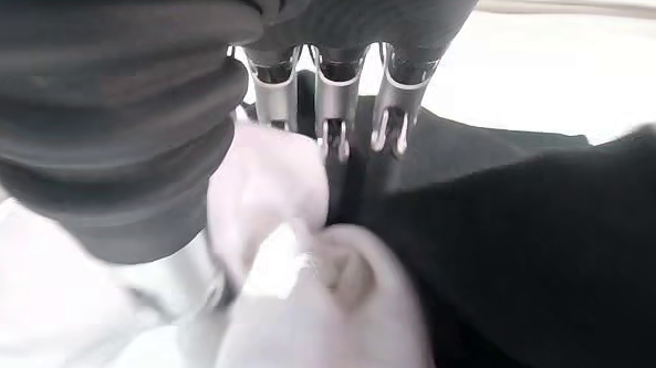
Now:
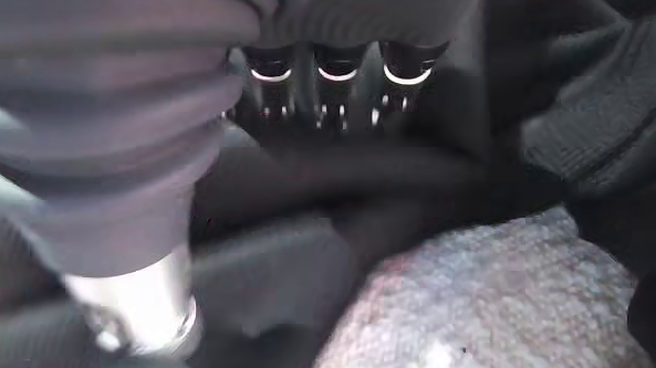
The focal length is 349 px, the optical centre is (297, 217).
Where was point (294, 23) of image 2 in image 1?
on the gripper
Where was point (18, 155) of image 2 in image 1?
on the gripper
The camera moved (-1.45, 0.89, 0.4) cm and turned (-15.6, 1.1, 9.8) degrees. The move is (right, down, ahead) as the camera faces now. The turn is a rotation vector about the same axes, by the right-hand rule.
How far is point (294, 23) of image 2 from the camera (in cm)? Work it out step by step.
In image 1: it moves with the camera, so can't triangulate
Estimated depth ≈ 7.4 cm
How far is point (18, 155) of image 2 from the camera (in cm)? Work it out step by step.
In image 1: it moves with the camera, so can't triangulate
Estimated depth ≈ 5.3 cm
